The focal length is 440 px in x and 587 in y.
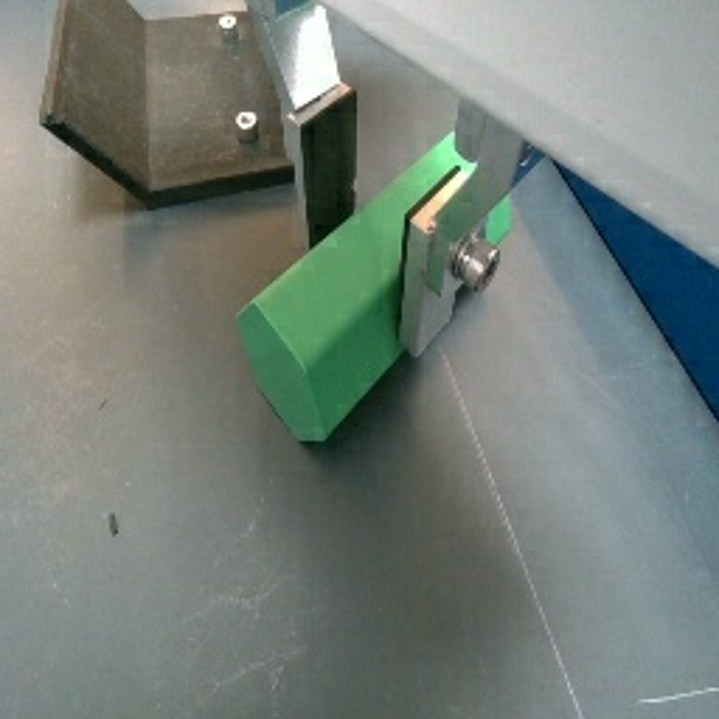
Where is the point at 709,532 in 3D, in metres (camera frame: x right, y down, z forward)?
(0.113, 0.041, 0.138)

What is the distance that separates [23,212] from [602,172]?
0.217 metres

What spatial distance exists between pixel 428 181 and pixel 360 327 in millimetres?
54

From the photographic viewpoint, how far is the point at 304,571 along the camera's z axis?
0.126 m

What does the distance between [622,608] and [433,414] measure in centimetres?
6.9

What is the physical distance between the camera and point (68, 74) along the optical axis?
17.3 cm

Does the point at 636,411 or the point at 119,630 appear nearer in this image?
the point at 119,630

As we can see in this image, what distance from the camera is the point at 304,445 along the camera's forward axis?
0.472ft

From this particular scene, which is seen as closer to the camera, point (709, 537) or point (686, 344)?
point (709, 537)

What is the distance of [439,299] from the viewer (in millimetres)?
139

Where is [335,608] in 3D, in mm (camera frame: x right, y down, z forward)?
(-4, 52, 122)

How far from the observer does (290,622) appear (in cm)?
12.0

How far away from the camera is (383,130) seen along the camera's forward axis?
0.226m

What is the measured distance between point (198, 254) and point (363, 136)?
0.319ft

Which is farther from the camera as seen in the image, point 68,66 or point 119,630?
point 68,66

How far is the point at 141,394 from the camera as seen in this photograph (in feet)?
0.489

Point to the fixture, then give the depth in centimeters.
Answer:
(175, 91), 21.9 centimeters

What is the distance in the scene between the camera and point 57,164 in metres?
0.201
